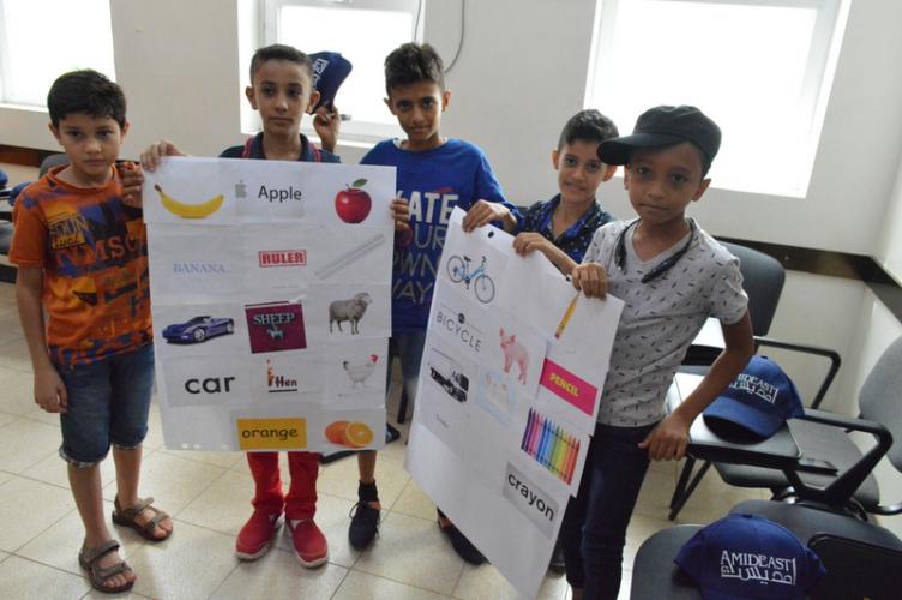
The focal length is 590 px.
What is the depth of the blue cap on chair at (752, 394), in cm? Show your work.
Endpoints: (784, 371), (722, 439)
Actual size ≈ 22.0 cm
Size in the image = sqrt((784 - 722)^2 + (439 - 371)^2) = 92 px
Distance from the camera = focal length * actual size / size in the image = 590 * 22.0 / 92 = 141.1 cm
